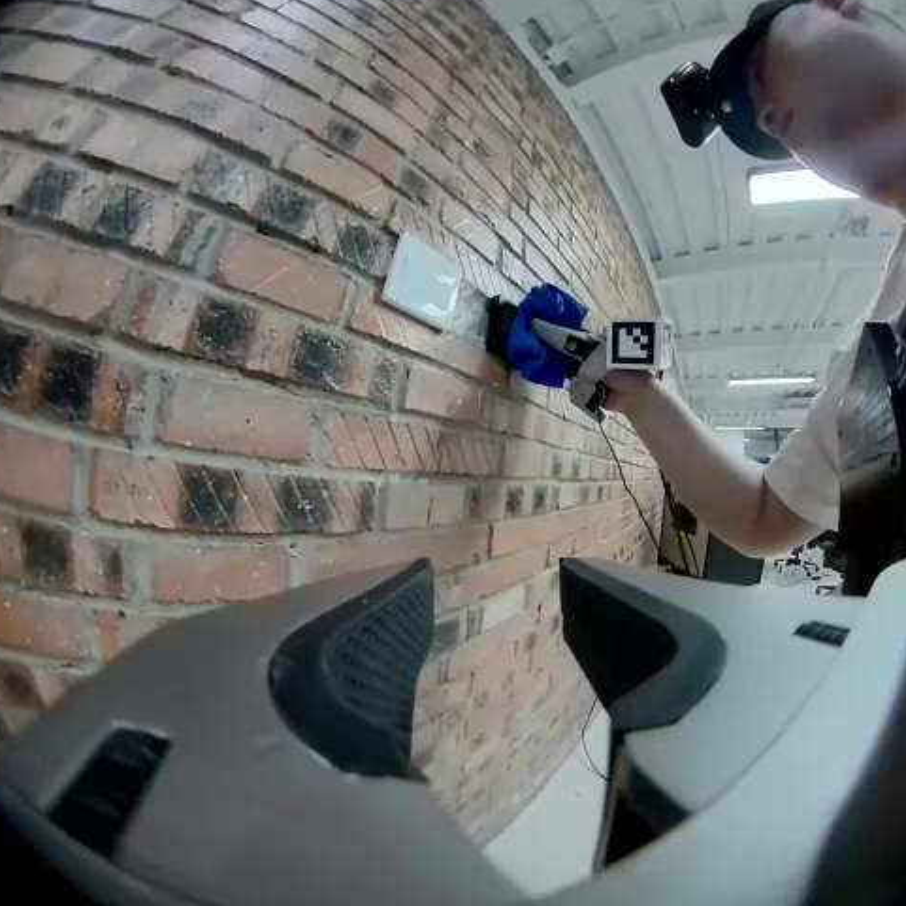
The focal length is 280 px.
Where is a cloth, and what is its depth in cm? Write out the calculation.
Pixel: (543, 364)
Edges: (530, 381), (560, 290)
Apparent span = √((560 − 530)² + (381 − 290)²) = 96 px
Physical span ≈ 13.9 cm
Depth = focal length × physical span ÷ apparent span = 280 × 13.9 ÷ 96 = 40.5 cm
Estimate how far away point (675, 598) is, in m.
0.067
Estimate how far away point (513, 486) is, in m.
0.427
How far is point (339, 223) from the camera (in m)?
0.222
